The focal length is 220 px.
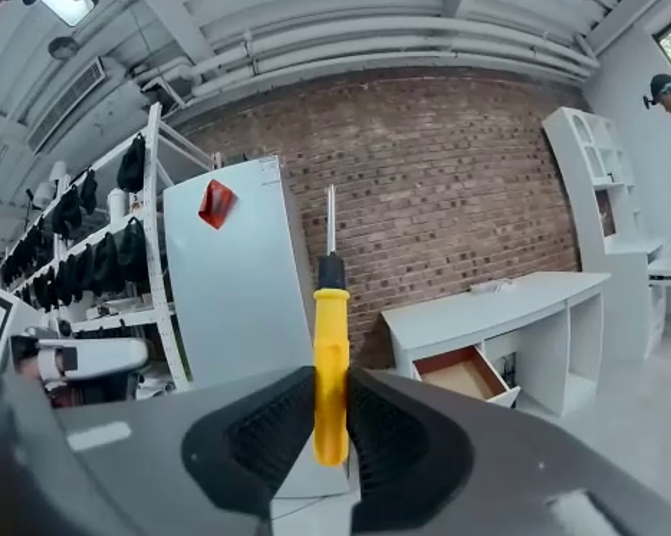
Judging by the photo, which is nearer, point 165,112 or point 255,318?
point 255,318

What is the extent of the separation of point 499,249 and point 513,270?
0.199 m

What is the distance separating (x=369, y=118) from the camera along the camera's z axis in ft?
4.441

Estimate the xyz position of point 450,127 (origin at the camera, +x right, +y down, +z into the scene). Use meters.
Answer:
(0.842, -1.038, 1.318)

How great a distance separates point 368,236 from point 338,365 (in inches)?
50.90

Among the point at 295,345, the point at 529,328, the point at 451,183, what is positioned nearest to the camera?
the point at 295,345

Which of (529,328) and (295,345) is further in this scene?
(529,328)

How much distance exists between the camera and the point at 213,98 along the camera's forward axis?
135.2cm

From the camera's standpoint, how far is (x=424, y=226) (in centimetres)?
133.6

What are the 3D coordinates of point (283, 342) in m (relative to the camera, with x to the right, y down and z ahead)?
(-0.186, 0.269, 0.747)

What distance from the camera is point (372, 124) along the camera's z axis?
135.3 cm

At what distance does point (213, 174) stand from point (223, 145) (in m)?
0.949

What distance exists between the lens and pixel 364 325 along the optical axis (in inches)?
53.48

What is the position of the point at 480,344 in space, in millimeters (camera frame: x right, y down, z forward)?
(607, 320, 780)

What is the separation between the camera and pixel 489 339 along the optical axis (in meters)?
1.176

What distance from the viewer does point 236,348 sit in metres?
0.751

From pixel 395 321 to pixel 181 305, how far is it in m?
0.995

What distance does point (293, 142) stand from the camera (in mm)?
1386

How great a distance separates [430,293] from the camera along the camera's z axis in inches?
52.48

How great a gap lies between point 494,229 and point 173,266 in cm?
187.0

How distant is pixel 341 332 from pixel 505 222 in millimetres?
1729

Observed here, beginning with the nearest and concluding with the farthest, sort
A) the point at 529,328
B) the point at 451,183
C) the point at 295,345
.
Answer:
the point at 295,345, the point at 529,328, the point at 451,183

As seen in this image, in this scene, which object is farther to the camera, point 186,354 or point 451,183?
point 451,183
